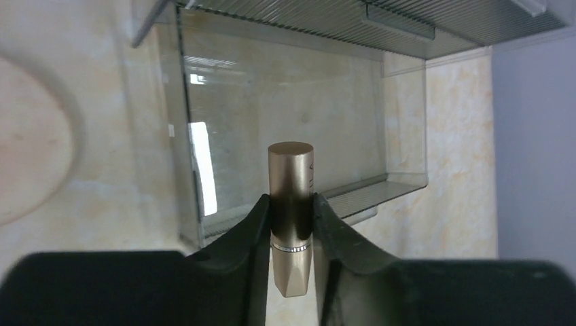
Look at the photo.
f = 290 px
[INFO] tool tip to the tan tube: 3.4 cm.
